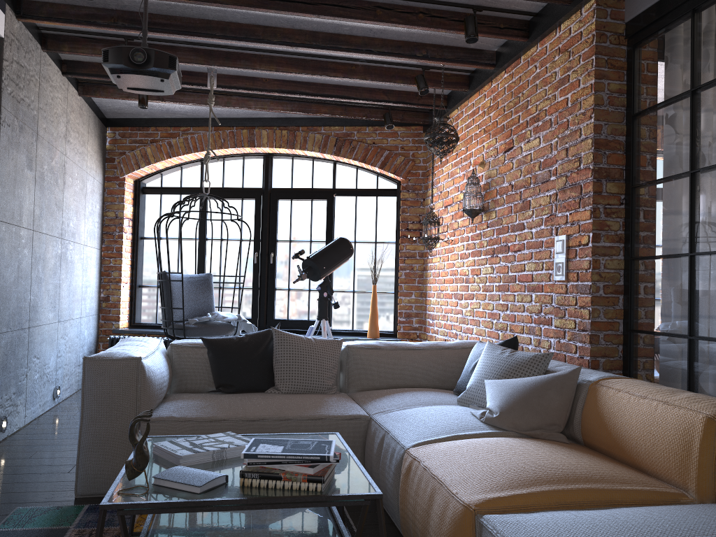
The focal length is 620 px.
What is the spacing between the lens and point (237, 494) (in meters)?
1.72

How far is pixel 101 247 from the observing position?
644 centimetres

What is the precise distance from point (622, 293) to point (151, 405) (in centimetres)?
247

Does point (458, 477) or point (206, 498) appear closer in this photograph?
point (206, 498)

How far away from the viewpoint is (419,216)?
616 cm

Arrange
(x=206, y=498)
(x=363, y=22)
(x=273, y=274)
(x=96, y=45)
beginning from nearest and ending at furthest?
(x=206, y=498) → (x=363, y=22) → (x=96, y=45) → (x=273, y=274)

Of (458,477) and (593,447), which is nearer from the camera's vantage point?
(458,477)

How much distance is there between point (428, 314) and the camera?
5.93 metres

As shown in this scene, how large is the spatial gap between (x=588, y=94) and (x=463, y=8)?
100 centimetres

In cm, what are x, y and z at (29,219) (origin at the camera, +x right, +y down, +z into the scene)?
(-222, -35, 418)

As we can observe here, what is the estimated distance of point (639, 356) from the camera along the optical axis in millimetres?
3150

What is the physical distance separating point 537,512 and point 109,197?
5840mm

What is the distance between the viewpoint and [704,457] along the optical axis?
1963mm

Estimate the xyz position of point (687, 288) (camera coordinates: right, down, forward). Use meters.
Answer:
(1.51, 0.07, 2.83)

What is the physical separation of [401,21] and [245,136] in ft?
9.67

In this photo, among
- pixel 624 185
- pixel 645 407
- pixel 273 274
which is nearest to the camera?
pixel 645 407

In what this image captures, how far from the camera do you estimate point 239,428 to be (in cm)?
297

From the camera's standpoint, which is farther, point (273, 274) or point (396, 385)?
point (273, 274)

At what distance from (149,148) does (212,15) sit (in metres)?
2.77

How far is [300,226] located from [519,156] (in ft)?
133

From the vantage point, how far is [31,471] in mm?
3224

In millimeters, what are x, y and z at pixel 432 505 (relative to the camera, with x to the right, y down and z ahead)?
(248, 776, 2068)

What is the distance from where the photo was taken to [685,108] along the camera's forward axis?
9.46ft
